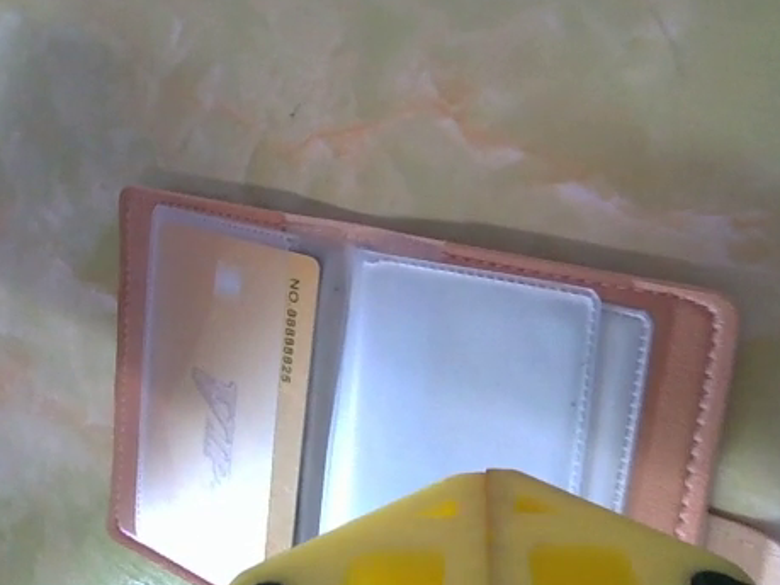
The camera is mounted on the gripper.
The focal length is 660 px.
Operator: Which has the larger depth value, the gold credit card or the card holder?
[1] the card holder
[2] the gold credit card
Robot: 2
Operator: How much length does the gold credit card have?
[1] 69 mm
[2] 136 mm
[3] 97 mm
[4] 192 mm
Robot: 3
